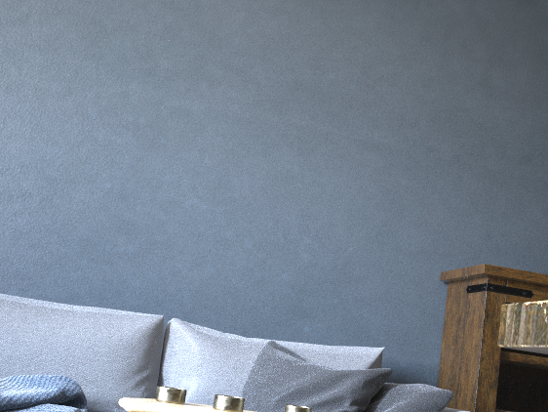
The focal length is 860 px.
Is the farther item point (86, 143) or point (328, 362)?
point (86, 143)

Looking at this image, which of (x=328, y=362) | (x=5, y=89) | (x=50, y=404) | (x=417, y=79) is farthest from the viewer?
(x=417, y=79)

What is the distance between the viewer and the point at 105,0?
146 inches

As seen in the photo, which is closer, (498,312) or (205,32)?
(498,312)

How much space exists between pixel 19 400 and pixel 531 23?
290 cm

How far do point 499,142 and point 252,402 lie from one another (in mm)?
1783

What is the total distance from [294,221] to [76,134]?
38.8 inches

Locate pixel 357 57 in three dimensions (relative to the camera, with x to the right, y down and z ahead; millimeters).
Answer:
(379, -675, 3918)

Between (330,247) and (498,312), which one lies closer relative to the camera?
(498,312)

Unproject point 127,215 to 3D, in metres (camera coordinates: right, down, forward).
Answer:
(-0.61, 0.04, 3.60)

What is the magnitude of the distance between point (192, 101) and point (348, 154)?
72 centimetres

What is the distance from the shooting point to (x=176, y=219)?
11.9 feet

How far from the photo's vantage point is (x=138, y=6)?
12.3ft

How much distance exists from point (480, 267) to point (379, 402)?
2.47 feet

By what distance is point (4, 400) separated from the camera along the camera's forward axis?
2.61 metres

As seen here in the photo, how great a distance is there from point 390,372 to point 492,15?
1.93m

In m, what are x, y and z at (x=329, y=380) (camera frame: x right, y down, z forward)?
(0.19, 0.60, 2.98)

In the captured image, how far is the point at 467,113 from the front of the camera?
13.1 ft

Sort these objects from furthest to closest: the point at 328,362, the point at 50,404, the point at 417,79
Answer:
1. the point at 417,79
2. the point at 328,362
3. the point at 50,404

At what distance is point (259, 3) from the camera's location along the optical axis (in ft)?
12.7

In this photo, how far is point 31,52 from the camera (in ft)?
11.9

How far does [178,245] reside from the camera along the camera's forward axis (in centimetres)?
362

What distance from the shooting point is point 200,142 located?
3.71m
